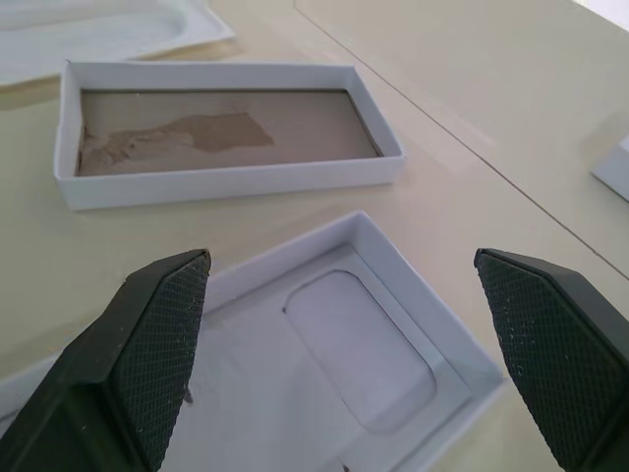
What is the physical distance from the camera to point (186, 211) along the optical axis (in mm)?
200

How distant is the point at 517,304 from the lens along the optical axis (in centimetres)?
8.3

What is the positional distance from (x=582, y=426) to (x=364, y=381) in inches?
4.27

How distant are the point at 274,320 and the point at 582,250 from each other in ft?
0.652

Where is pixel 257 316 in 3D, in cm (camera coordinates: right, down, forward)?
(-2.4, 3.6, 17.4)

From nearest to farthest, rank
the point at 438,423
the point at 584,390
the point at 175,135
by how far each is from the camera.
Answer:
the point at 584,390
the point at 438,423
the point at 175,135

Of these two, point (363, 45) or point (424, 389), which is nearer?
point (424, 389)

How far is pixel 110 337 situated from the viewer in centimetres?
6.1

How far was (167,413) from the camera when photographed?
2.81 inches

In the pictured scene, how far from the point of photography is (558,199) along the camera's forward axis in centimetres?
26.5

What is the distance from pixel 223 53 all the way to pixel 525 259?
272 mm

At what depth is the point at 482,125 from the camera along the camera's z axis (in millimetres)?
301

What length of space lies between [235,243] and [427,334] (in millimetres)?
102

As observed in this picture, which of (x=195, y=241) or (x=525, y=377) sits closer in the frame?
(x=525, y=377)

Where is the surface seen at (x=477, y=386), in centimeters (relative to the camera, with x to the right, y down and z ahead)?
(7.2, 6.6, 16.6)

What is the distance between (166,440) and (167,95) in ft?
0.745

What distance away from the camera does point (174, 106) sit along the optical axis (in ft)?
0.796

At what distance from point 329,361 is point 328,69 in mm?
201

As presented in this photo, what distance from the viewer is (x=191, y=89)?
252 mm

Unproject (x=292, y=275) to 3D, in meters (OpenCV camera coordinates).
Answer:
(-0.008, 0.020, 0.191)

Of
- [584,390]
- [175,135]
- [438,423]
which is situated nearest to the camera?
[584,390]

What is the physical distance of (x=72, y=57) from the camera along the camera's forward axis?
252mm

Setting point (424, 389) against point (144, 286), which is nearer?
point (144, 286)
